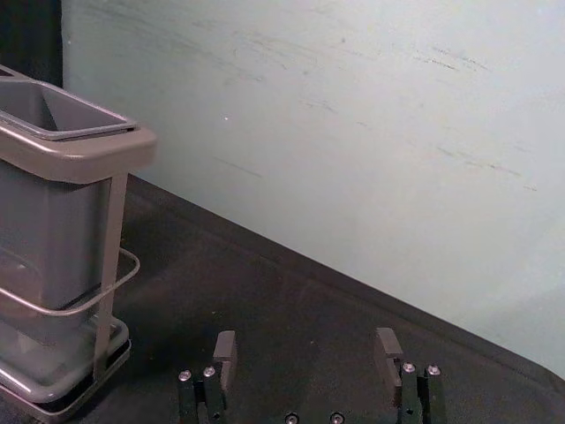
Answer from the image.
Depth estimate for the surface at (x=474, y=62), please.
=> 556 mm
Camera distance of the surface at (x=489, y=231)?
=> 640 mm
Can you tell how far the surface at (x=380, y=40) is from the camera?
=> 588 mm
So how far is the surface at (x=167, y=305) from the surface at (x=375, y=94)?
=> 510 mm
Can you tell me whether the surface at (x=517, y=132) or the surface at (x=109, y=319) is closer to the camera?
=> the surface at (x=109, y=319)
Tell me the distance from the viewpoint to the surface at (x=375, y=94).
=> 620 mm
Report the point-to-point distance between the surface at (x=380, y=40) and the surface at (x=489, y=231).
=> 399 mm
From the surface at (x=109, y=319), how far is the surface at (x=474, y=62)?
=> 623 mm
